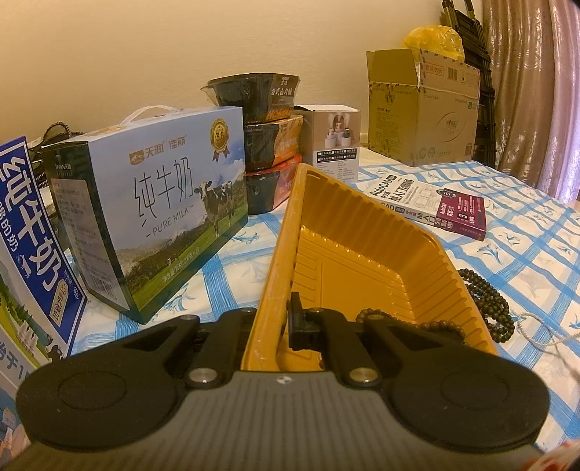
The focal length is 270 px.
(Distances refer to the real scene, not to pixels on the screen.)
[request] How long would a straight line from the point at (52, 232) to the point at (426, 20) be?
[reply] The point at (426, 20) lies at a distance from the point at (52, 232) of about 1.881 m.
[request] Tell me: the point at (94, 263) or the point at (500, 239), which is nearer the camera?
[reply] For the point at (94, 263) versus the point at (500, 239), closer to the camera is the point at (94, 263).
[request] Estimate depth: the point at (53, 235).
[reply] The distance between the camera and the point at (53, 235) comes out to 0.232 m.
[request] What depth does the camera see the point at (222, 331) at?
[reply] The point at (222, 331) sits 0.084 m from the camera.
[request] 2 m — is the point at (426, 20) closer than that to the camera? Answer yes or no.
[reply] Yes
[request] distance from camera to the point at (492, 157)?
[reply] The scene depth at the point at (492, 157) is 1.526 m.
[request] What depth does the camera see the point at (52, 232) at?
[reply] From the lens, the point at (52, 232) is about 0.233 m away.
